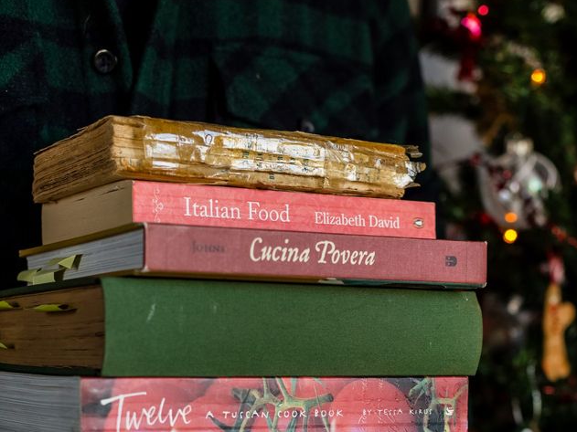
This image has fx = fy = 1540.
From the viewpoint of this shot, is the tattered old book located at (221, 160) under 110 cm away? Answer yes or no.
Yes
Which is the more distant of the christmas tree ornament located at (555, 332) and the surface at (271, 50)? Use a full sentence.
For the christmas tree ornament located at (555, 332) versus the surface at (271, 50), the deeper object is the christmas tree ornament located at (555, 332).
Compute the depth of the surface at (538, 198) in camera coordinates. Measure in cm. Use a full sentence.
The distance between the camera and the surface at (538, 198) comes out to 132.9 cm.
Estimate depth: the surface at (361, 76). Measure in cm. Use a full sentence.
From where the picture was taken, the surface at (361, 76) is about 112.8 cm away.
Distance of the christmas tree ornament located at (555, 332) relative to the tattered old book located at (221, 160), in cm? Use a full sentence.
In the real scene, the tattered old book located at (221, 160) and the christmas tree ornament located at (555, 332) are separated by 62.1 cm, point to point.
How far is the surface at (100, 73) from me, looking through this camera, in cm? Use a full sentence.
In this image, the depth of the surface at (100, 73) is roughly 97.5 cm.
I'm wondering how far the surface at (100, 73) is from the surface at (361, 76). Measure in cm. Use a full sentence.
A string stretched from the surface at (361, 76) to the surface at (100, 73) would measure 22.9 cm.
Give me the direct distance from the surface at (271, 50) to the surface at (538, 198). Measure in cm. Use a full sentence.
The actual distance between the surface at (271, 50) and the surface at (538, 198) is close to 33.6 cm.
